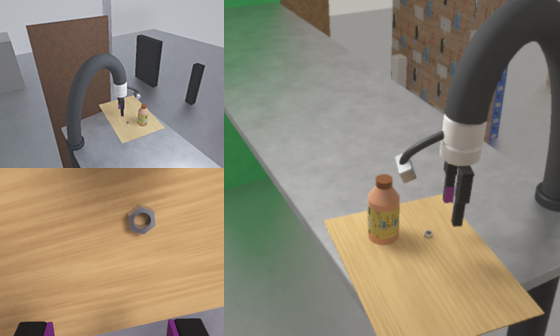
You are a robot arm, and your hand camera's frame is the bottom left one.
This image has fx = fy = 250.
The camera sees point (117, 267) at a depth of seven inches.
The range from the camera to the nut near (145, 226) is six inches.
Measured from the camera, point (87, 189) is six inches away.
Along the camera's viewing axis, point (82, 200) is six inches out.
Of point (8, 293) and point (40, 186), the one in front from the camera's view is point (40, 186).
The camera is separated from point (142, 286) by seven inches.
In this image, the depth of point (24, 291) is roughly seven inches.
